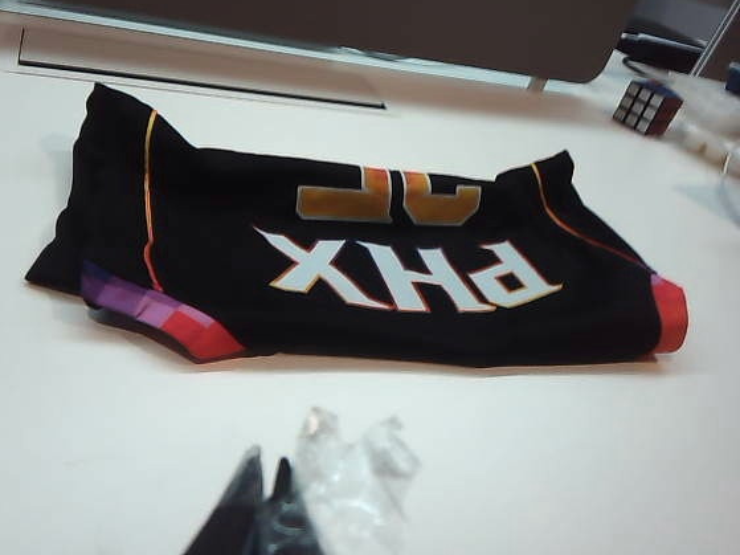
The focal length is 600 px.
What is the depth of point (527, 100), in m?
0.89
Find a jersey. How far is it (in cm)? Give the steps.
Pixel: (356, 264)
Edges: (64, 210), (686, 301)
Apparent size = √((686 - 64)² + (301 - 210)²) = 629 px
Actual size ≈ 42.1 cm
Depth = focal length · actual size / apparent size = 600 · 42.1 / 629 = 40.2 cm
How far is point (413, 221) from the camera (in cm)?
45.3
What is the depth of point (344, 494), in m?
0.27
